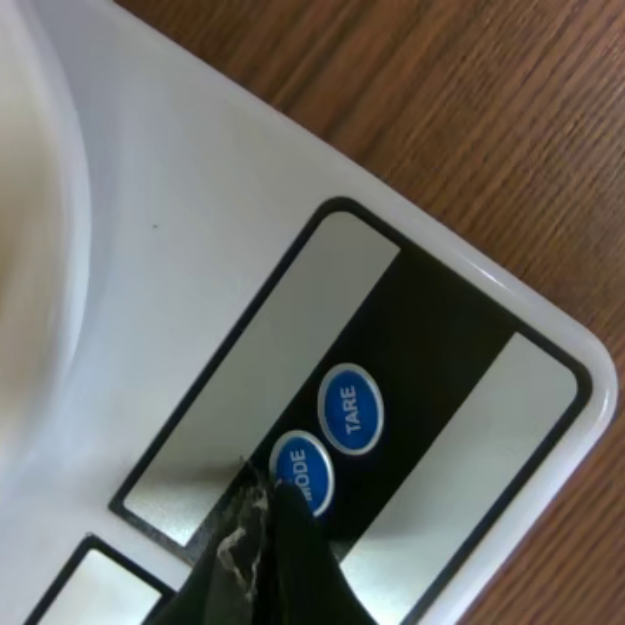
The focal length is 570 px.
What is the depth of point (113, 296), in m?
0.098
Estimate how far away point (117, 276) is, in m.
0.098
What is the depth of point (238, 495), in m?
0.098
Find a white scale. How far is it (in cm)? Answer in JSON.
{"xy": [181, 287], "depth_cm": 9.7}
